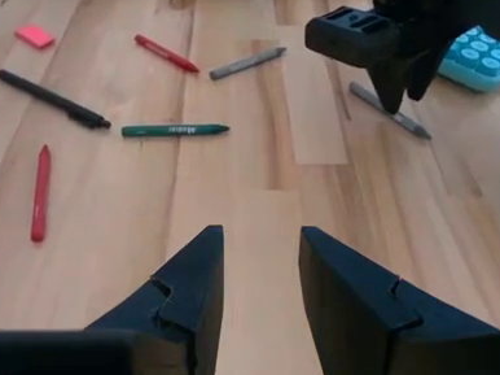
which way from the green crayon near column 175, row 130 is the gripper in the image, left or right? Format: JSON
Answer:
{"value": "right"}
Is the grey crayon near column 249, row 61 within 70 cm of the gripper's fingertips, taking the shortest straight path? Format: JSON
Answer:
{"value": true}
Does the grey crayon near column 249, row 61 need to move down or up in the image so that it reaches the green crayon near column 175, row 130? Format: JSON
Answer:
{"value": "down"}
